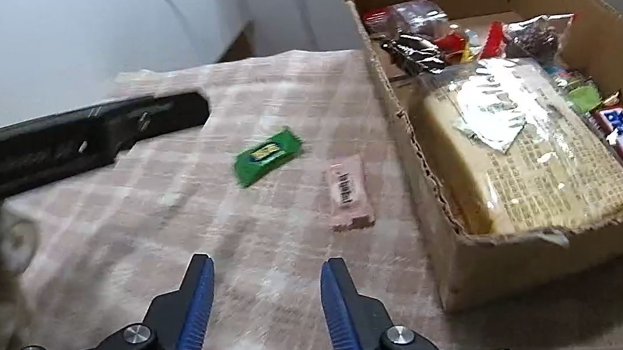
Q1. To drag the large yellowish packet at pixel (x=529, y=157) away from the pink snack bar at pixel (x=348, y=192), should I pull it rightward in the picture?
A1. yes

Q2. In a horizontally flipped copy of this photo, is the pink snack bar at pixel (x=348, y=192) to the left or right of the large yellowish packet at pixel (x=529, y=157)?
A2. right

Q3. After a quarter turn to the right, which edge would the cardboard box at pixel (x=553, y=268) be closer to, the bottom or top?
A3. bottom

Q4. Dragging both straight at the camera, does the large yellowish packet at pixel (x=529, y=157) reach it after the green snack packet at pixel (x=267, y=156)?
A4. no

Q5. Scanning the photo from its right edge to its left, does the centre come before or after the cardboard box at pixel (x=553, y=268)?
A5. after

